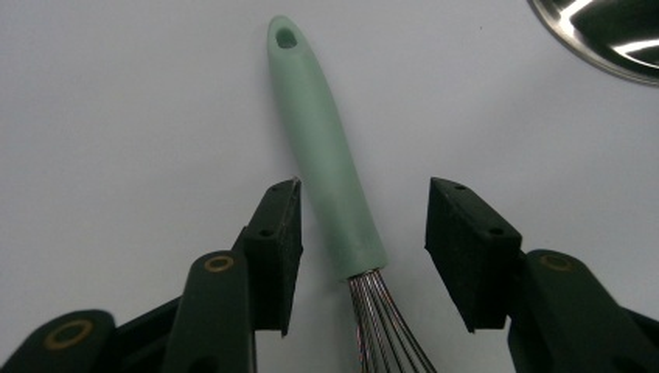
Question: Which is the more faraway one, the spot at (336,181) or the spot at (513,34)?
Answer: The spot at (513,34)

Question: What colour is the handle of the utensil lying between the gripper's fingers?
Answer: Pale green

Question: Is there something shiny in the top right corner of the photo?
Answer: Yes, there is.

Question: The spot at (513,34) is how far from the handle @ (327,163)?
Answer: 5.0 inches

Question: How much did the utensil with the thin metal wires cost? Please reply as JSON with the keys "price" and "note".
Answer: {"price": null, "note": "I can't tell the price from the photo."}

